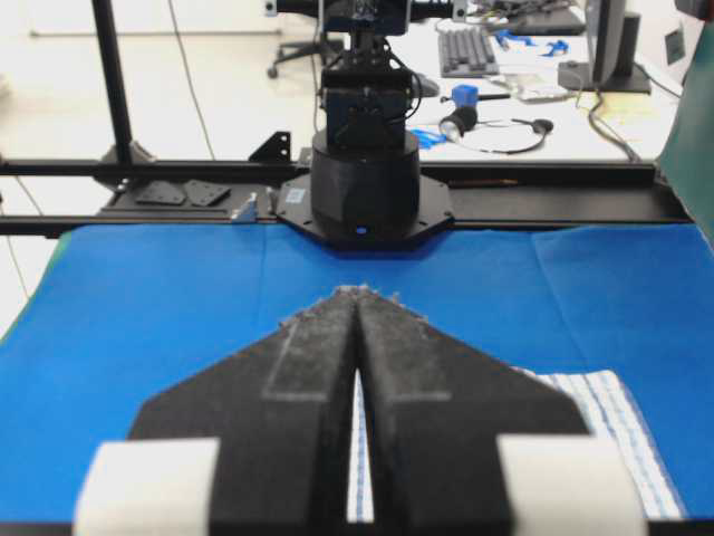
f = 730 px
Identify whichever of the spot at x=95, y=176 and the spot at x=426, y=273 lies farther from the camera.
The spot at x=95, y=176 is the more distant one.
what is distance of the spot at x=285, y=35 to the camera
Its depth is about 361.0 cm.
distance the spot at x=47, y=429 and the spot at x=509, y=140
I'd say 86.1 cm.
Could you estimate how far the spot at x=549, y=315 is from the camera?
About 67.6 cm from the camera.
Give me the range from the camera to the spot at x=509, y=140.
I'd say 117.2 cm.
